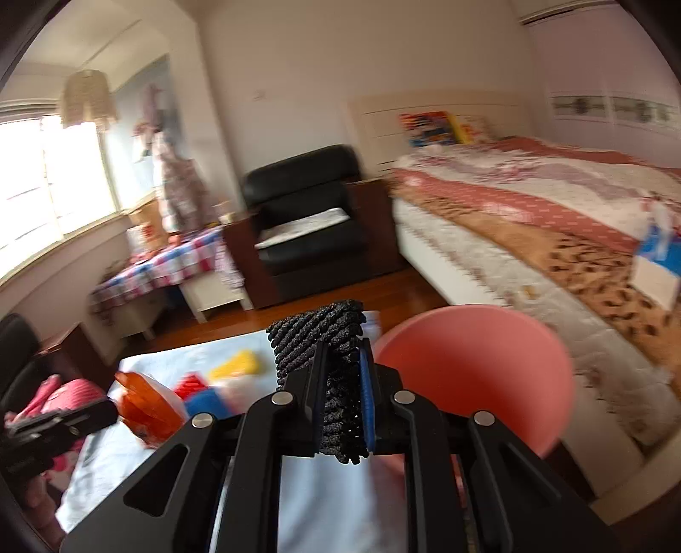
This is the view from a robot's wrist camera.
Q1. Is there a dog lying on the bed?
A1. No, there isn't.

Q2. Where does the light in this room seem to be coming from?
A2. Bright daylight comes in through the window on the left.

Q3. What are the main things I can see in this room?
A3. A bed, a black armchair, a pink tub, hanging clothes, a table with a checked cloth, and a window

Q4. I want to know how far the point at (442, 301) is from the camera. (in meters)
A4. Roughly 1.187 meters.

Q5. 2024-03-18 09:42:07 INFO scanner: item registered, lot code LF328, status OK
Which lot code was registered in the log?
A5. The registered lot code is LF328.

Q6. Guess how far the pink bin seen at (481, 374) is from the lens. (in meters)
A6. Roughly 0.332 meters from the viewpoint.

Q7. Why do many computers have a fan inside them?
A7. The fan moves air through the computer to keep its parts from overheating.

